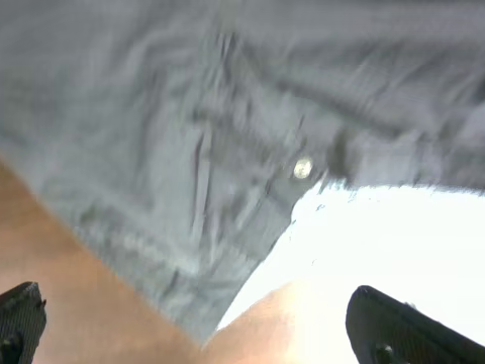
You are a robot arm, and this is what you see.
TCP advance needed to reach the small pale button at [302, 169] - 9 inches
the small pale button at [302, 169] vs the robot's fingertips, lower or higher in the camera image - higher
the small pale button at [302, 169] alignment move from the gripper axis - right by 4 inches; down by 2 inches
